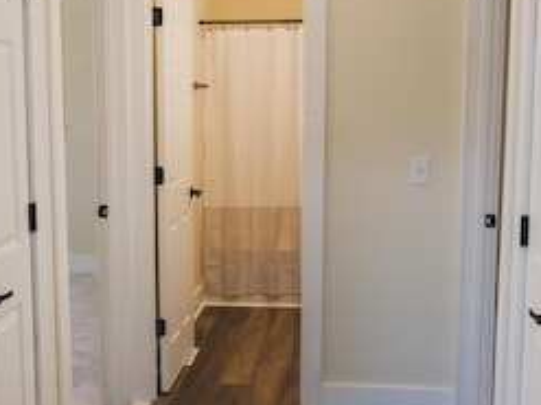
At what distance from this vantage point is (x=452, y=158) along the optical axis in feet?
10.6

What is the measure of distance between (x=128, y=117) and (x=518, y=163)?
168cm

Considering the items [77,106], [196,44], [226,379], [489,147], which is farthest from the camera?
[77,106]

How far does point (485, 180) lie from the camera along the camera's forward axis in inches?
122

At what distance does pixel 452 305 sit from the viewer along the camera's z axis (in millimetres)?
3298

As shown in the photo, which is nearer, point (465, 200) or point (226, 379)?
point (465, 200)

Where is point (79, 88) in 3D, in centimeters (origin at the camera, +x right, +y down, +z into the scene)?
(-152, -91, 576)

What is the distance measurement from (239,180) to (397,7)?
2.06 metres

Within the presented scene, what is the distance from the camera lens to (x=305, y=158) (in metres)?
3.22

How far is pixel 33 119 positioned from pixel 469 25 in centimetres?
180

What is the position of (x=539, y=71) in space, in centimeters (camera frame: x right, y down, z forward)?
(75, -37, 207)

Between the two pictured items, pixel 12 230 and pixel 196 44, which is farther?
pixel 196 44

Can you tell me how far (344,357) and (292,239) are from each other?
1.72m

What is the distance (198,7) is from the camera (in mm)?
4626

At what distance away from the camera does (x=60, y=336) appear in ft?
8.22

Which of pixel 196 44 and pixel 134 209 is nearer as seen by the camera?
pixel 134 209

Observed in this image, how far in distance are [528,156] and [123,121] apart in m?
1.73

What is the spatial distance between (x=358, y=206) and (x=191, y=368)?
1.38m

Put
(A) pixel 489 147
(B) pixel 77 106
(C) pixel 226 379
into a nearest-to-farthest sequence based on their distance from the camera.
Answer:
1. (A) pixel 489 147
2. (C) pixel 226 379
3. (B) pixel 77 106

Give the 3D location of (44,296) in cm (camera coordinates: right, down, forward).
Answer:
(-73, 30, 234)

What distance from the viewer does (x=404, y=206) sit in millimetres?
3274

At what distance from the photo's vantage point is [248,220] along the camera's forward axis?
5020 millimetres

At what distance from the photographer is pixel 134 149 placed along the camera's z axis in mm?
3238
